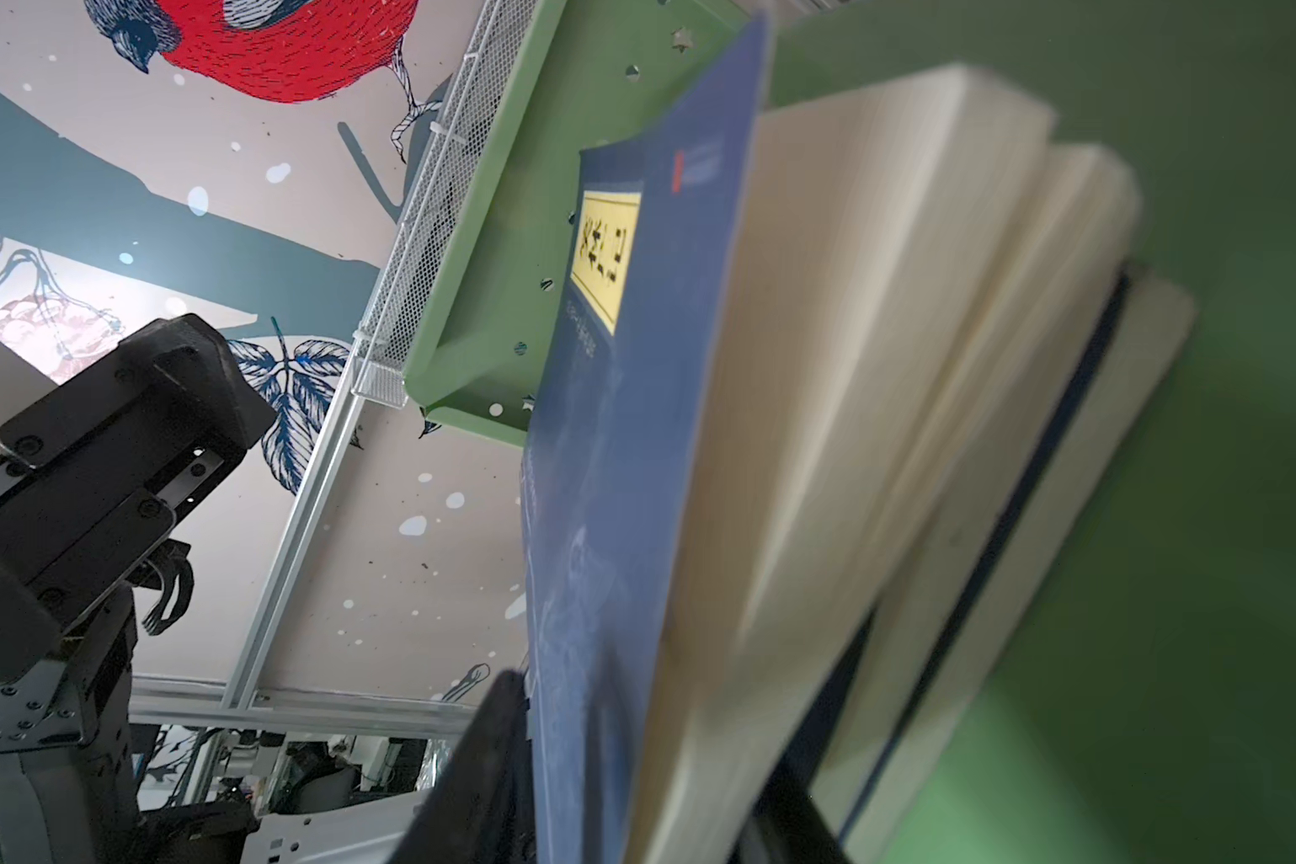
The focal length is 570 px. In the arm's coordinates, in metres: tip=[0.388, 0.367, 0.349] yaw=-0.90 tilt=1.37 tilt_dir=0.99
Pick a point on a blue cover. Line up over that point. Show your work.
Blue cover: pixel (591, 742)
Going straight down, the gripper lands at: (835, 734)
Error right in the picture: about 0.005 m (measured in the arm's xy plane; from this camera angle, the point appears left of the landing spot)
Error up in the picture: about -0.008 m
Picture right, in the arm's axes = (cos(yaw), sin(yaw)) = (cos(-0.90), sin(-0.90)) = (0.622, -0.783)
Picture up, in the arm's axes = (-sin(yaw), cos(yaw)) = (0.783, 0.622)
Move = error right * picture right + error up * picture up = 0.005 * (0.622, -0.783) + (-0.008) * (0.783, 0.622) = (-0.003, -0.009) m
Goal = tip + move = (0.388, 0.367) + (-0.003, -0.009) = (0.385, 0.358) m
Length of the move = sqrt((-0.003)^2 + (-0.009)^2) = 0.009 m
Already lined up (within 0.02 m)? 0.009 < 0.02, so yes
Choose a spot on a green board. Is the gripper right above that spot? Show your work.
Green board: pixel (636, 23)
Going straight down, the gripper lands at: (835, 734)
Error right in the picture: about 0.023 m (measured in the arm's xy plane; from this camera angle, the point appears left of the landing spot)
Error up in the picture: about 0.225 m
Picture right, in the arm's axes = (cos(yaw), sin(yaw)) = (cos(-0.90), sin(-0.90)) = (0.622, -0.783)
Picture up, in the arm's axes = (-sin(yaw), cos(yaw)) = (0.783, 0.622)
Move = error right * picture right + error up * picture up = 0.023 * (0.622, -0.783) + 0.225 * (0.783, 0.622) = (0.190, 0.122) m
Goal = tip + move = (0.388, 0.367) + (0.190, 0.122) = (0.578, 0.489) m
Length of the move = sqrt(0.190^2 + 0.122^2) = 0.226 m
Lined up (within 0.02 m)? 0.226 >= 0.02, so no
